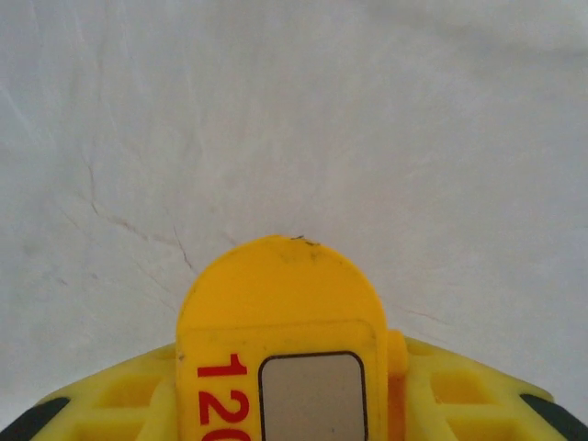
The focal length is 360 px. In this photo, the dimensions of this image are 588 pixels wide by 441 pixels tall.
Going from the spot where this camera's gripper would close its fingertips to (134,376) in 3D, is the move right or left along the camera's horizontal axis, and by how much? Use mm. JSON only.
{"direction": "left", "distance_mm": 30}

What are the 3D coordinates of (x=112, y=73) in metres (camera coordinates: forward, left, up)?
(0.136, 0.067, 0.057)

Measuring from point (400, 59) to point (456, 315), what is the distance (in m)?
0.098

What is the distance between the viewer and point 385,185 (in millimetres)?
133

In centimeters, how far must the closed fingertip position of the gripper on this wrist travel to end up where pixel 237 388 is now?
3.1

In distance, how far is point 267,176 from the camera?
0.133 m

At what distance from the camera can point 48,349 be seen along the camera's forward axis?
12.8cm

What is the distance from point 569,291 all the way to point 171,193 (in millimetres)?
150

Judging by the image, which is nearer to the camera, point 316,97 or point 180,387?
point 180,387

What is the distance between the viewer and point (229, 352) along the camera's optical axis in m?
0.065

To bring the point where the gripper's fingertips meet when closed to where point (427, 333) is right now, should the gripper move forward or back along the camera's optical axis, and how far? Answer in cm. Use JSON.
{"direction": "forward", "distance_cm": 3.6}

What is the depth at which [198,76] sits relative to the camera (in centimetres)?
13.6

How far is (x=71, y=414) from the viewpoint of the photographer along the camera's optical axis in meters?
0.057

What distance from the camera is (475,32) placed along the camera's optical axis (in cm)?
13.8

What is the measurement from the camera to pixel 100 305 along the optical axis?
0.129 meters

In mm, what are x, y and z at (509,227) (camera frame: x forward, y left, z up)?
(132, -81, -2)

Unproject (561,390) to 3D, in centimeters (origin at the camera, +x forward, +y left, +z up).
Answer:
(12.7, -9.7, -6.0)

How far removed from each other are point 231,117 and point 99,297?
8.2 cm

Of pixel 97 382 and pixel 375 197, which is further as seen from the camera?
pixel 375 197

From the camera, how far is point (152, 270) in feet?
0.428

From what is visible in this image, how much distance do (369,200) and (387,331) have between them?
7.2 cm

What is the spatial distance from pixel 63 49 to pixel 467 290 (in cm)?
17.7

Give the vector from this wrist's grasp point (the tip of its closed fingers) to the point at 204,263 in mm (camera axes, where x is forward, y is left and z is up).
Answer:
(38, 31, 20)

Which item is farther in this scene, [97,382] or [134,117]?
[134,117]

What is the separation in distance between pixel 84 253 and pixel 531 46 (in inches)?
7.32
